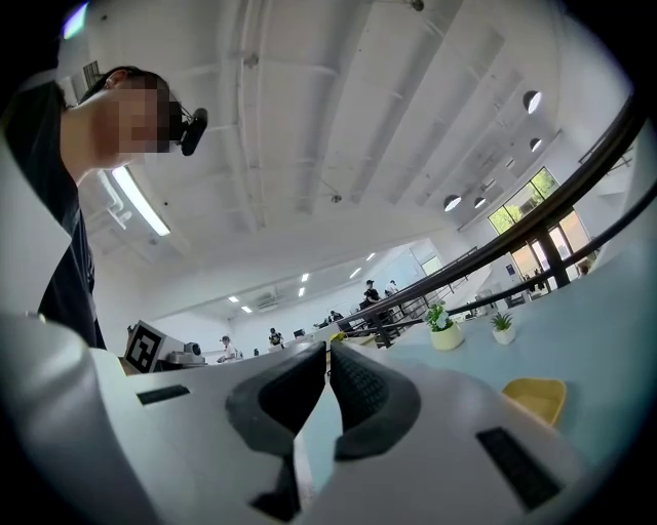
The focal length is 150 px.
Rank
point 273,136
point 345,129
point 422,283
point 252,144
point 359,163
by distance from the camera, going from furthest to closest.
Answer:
1. point 359,163
2. point 345,129
3. point 273,136
4. point 252,144
5. point 422,283

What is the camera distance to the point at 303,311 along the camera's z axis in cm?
545.5

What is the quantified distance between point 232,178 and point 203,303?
213.9 centimetres

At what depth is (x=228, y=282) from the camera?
8.237 feet

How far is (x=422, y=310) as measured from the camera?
351.0 cm

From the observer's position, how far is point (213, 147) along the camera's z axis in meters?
1.469

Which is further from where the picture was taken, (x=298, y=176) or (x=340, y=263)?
(x=340, y=263)

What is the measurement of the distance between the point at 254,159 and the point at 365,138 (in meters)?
2.169

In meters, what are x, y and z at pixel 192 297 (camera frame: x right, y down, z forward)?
(-2.399, 0.579, 2.199)

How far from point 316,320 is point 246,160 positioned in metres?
5.072

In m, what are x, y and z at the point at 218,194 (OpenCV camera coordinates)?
(-1.787, -1.162, 2.084)

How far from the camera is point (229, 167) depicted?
6.037ft

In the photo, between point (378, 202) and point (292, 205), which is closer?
point (292, 205)

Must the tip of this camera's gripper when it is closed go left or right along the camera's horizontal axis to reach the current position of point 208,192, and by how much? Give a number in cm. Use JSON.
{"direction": "left", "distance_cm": 187.5}

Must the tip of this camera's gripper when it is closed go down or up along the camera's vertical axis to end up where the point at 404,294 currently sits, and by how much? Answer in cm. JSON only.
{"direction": "down", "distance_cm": 15.0}

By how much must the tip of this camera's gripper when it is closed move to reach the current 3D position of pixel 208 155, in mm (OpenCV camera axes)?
(-1606, -1551, 1417)

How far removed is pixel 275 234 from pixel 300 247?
2.004ft

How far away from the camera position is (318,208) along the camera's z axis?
11.645ft

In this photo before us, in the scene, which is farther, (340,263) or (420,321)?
(340,263)

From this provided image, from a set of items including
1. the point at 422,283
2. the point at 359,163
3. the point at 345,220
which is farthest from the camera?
the point at 345,220

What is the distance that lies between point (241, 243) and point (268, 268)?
2.615 feet

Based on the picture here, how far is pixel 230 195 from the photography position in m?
2.235

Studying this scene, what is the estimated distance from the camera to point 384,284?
5.216 m

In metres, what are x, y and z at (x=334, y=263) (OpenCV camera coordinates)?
(0.136, -0.048, 3.255)

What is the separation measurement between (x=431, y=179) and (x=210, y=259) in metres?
6.067

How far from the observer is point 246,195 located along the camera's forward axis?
224.3 cm

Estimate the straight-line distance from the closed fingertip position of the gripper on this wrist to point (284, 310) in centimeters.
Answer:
569.2
